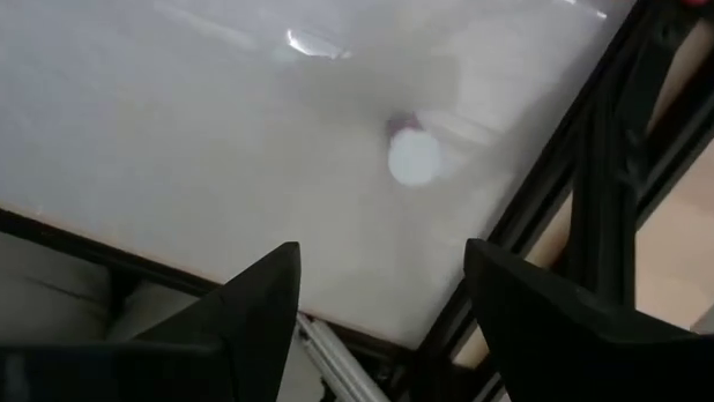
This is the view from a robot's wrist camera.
What margin of depth does pixel (x=236, y=213) have over pixel (x=492, y=80)? Tell me briefly.
The distance from the camera to pixel (x=236, y=213) exceeds that to pixel (x=492, y=80) by 0.057 meters.
What depth does the camera see pixel (x=87, y=109) at? Tell me briefly.
Pixel (x=87, y=109) sits 0.256 meters from the camera.
What's the range from the camera to the white-capped bottle at (x=415, y=156)? Tell me briefly.
The white-capped bottle at (x=415, y=156) appears at a camera distance of 0.179 meters.
